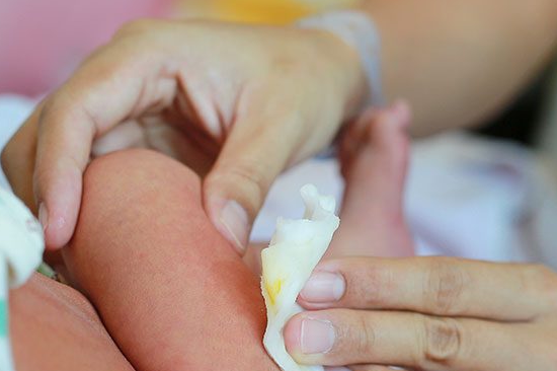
Question: Tell me the distance from the viewpoint to the hospital bracelet. Report lengths in cm. Just the number.
Answer: 66.1

Question: For this photo, is the spot at pixel 250,43 or the white wipe closer to the camera?
Answer: white wipe

Question: Is the spot at pixel 183,140 nearer the camera than the spot at pixel 429,32 is?
Answer: yes

Question: Camera distance of the spot at pixel 238,189 in cm? Just the number.
Answer: 53.3

